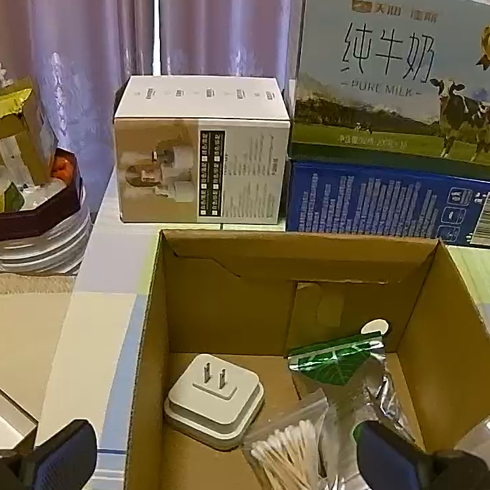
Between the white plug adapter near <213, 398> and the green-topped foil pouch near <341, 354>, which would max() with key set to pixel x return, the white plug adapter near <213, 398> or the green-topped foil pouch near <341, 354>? The green-topped foil pouch
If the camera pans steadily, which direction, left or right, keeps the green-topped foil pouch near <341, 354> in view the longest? Right
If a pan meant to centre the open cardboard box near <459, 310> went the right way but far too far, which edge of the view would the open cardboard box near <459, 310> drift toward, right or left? Left
